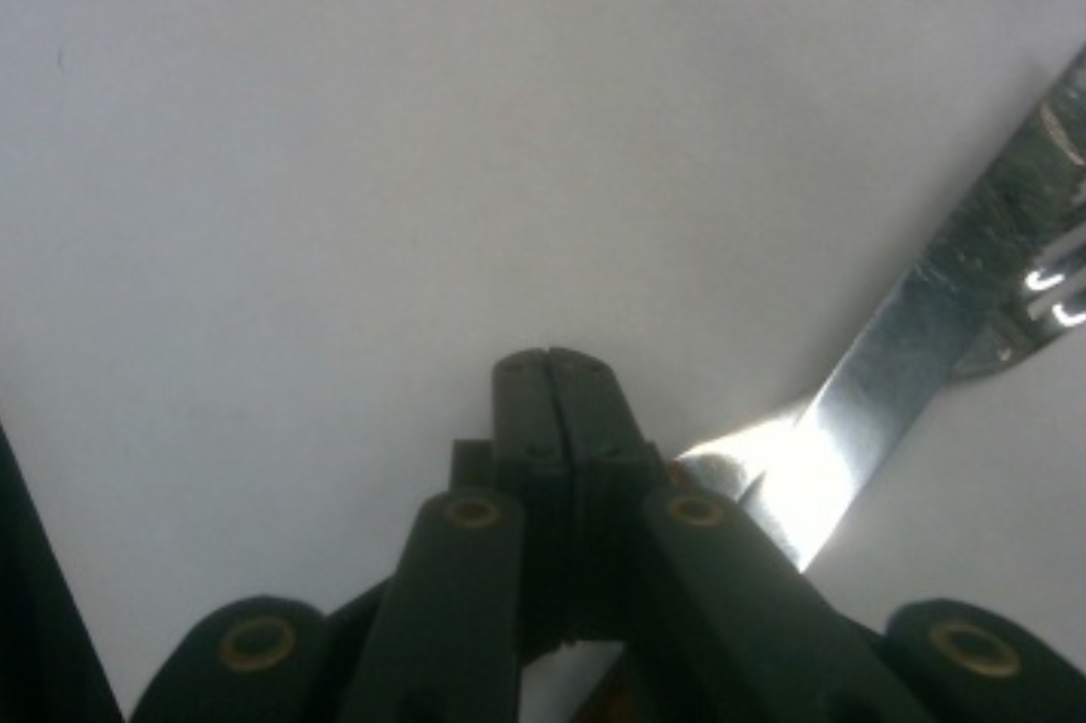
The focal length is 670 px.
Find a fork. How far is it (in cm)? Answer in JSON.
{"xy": [1050, 306], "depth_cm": 11.2}
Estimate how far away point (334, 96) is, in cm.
12.8
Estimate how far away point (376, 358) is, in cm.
11.8
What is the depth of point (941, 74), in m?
0.122
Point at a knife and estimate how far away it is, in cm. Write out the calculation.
Pixel: (907, 349)
Endpoints: (912, 267), (983, 320)
Apparent span = √((983 − 912)² + (320 − 267)²) = 89 px
Actual span ≈ 1.4 cm
Depth = focal length × actual span ÷ apparent span = 670 × 1.4 ÷ 89 = 10.5 cm
